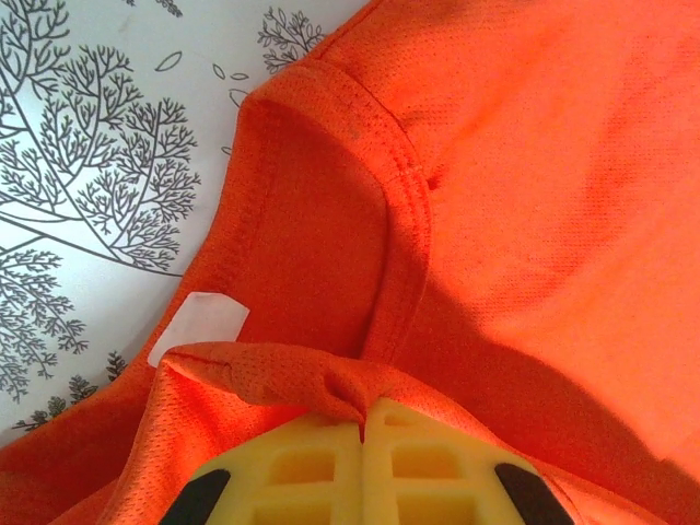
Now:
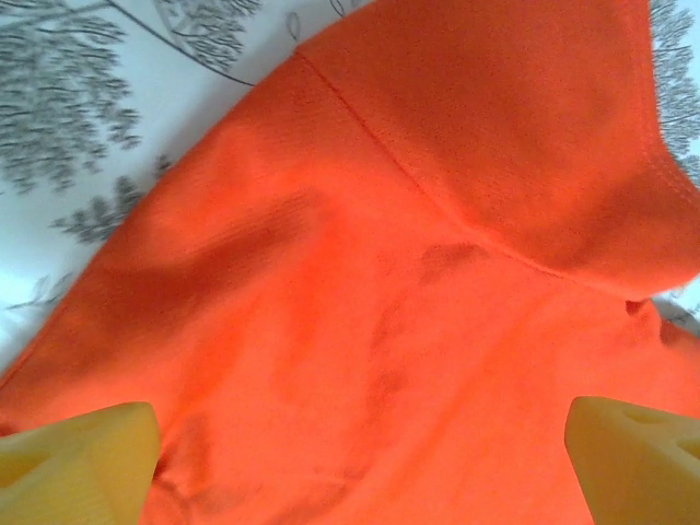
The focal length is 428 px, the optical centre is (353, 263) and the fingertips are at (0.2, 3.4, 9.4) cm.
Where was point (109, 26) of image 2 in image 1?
[46, 255]
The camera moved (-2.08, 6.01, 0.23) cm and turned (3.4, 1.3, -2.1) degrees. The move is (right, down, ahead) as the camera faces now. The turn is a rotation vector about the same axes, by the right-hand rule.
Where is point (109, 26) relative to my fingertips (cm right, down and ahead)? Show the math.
In image 1: (46, 255)
Lens distortion: small
Without the rotation = (46, 255) rotated by (-3.4, -1.3, 2.1) degrees = (31, 269)
Disparity in y = 269 - 26 = 243 px
Pixels from centre = 269 - 263 = 6 px
Depth = (focal length × move down - pixels from centre × move ahead) / disparity = (428 × 6.01 - 6 × 0.23) / 243 = (2572.28 - 1.38) / 243 = 2570.9 / 243 = 10.6 cm
Right of the camera = (x - centre x) × depth / focal length = (109 - 353) × 10.6 / 428 = -6.0 cm
Down from the camera = (y - centre y) × depth / focal length = (26 - 263) × 10.6 / 428 = -5.9 cm
From the fingertips = (right, down, depth) - fingertips = (-6.0, -5.9, 10.6) - (0.2, 3.4, 9.4) = (-6.2, -9.3, 1.2) cm
Between the fingers? no
